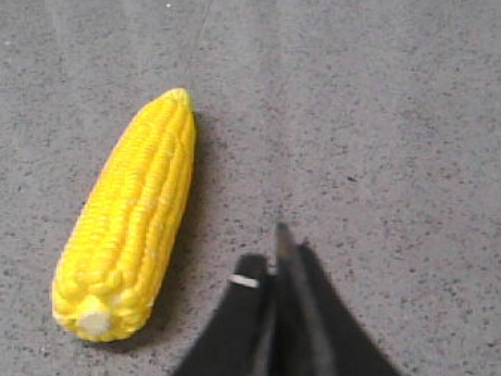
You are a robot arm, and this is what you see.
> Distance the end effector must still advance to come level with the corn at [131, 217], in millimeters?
206 millimeters.
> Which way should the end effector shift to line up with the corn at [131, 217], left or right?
Pretty sure it's left.
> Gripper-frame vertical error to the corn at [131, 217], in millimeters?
It's 99 millimeters down in the gripper's frame.
